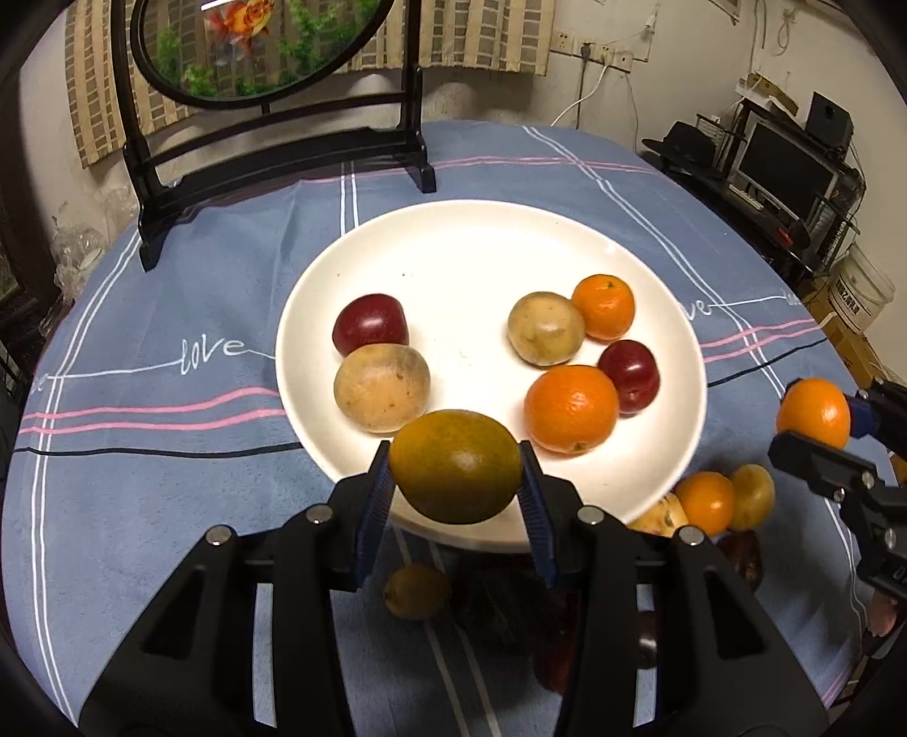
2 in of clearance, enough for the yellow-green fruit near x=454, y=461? Yep.
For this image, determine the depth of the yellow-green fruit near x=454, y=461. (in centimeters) Approx. 9.3 cm.
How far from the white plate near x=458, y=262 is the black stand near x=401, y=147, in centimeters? Approx. 22.6 cm.
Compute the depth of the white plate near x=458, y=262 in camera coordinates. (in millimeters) Approx. 255 mm.
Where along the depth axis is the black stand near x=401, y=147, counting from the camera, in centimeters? Approx. 36.5 cm.
